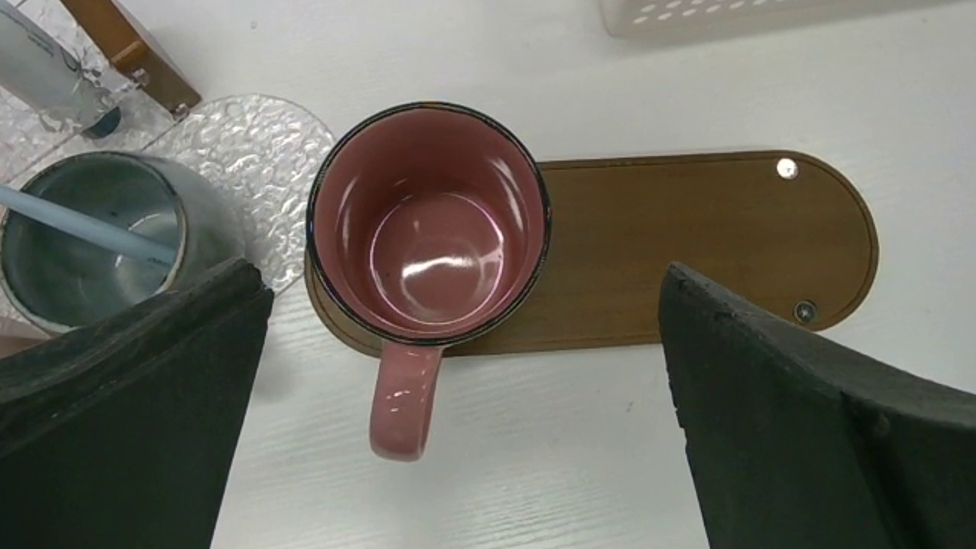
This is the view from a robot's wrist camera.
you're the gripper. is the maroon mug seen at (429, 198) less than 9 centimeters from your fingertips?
No.

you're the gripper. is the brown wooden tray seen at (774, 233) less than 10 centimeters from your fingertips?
No.

